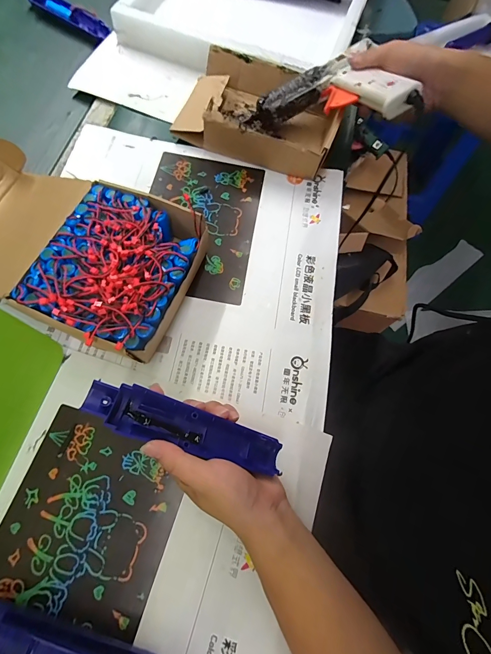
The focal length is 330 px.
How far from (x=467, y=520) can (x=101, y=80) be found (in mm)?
750

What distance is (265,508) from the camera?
0.257 metres

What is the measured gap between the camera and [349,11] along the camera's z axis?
552 mm

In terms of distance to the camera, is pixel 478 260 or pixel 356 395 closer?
pixel 356 395

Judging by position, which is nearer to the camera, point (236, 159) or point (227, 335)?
point (227, 335)

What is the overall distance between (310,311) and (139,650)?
13.40 inches

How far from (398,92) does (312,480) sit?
16.65 inches

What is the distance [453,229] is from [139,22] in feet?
4.238

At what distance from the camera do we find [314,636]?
24.3cm

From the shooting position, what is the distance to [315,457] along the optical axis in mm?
330

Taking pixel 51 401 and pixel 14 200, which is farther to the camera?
pixel 14 200

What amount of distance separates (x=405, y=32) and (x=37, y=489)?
159.4 centimetres

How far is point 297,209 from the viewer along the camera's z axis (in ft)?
1.446

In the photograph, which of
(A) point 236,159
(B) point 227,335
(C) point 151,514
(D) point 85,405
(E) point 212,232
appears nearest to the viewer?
(D) point 85,405

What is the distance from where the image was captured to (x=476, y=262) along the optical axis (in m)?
1.249

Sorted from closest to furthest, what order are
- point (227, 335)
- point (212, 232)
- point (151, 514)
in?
point (151, 514)
point (227, 335)
point (212, 232)

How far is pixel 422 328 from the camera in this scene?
1.197m

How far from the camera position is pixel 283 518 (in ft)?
0.884

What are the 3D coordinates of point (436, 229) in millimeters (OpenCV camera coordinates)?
(771, -393, 1329)

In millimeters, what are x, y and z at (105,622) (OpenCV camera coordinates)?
(-117, 246, 273)

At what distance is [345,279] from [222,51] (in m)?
0.556

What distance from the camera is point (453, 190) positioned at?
1226 mm

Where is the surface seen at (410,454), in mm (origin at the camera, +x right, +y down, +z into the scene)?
(208, 161, 413)
